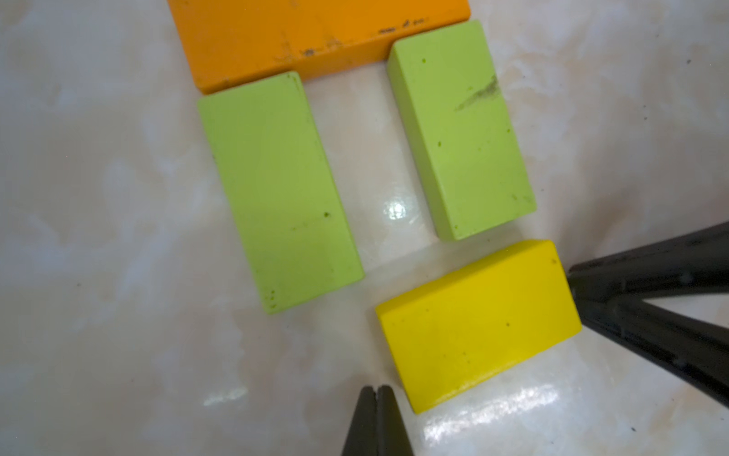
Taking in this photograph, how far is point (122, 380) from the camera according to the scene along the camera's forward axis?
0.313 feet

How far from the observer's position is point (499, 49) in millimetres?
111

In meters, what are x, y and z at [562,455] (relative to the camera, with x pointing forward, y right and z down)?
(0.107, 0.072, 0.078)

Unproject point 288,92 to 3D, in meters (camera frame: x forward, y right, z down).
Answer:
(0.089, -0.021, -0.036)

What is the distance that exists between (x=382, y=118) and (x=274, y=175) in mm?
43

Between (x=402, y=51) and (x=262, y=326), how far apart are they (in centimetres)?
9.2

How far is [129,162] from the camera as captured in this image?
98 mm

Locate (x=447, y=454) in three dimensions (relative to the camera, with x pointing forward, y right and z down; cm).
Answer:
(10.3, 2.9, 7.3)

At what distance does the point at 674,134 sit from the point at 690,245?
0.070 meters

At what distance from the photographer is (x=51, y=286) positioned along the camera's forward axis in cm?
9.5

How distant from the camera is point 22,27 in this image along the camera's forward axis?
9.7 centimetres

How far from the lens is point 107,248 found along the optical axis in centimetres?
9.6

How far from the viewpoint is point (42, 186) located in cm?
9.6

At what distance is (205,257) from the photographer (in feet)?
0.325

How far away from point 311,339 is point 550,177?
4.01 inches

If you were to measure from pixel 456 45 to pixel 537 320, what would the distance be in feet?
0.272

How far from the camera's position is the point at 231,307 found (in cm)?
9.9

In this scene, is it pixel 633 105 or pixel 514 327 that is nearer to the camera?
pixel 514 327

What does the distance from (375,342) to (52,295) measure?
0.098 metres

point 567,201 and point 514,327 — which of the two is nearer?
point 514,327
